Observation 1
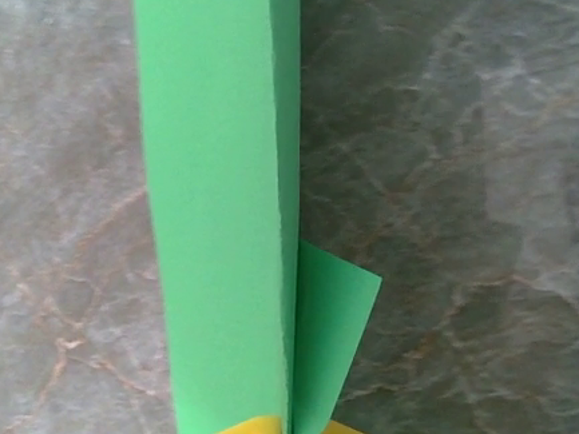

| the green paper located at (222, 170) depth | 0.13 m |
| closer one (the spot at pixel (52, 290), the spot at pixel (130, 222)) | The spot at pixel (130, 222) |
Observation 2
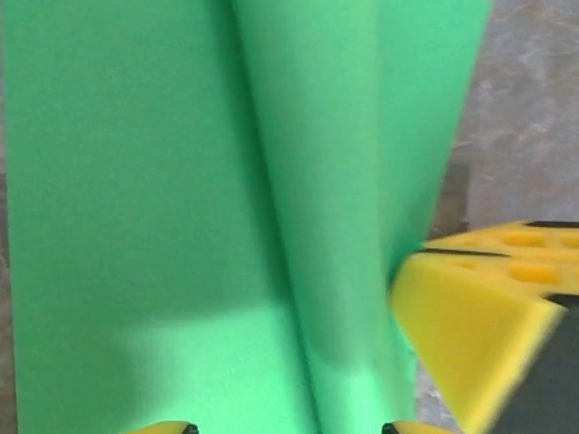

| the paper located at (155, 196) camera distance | 0.09 m |
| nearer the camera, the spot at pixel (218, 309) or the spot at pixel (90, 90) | The spot at pixel (90, 90) |
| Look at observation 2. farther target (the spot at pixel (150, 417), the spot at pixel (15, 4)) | The spot at pixel (150, 417) |
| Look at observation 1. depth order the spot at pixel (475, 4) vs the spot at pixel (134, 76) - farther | The spot at pixel (134, 76) |
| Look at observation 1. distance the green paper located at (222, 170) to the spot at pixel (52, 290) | 0.09 m |
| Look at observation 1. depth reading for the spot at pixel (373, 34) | 0.11 m |
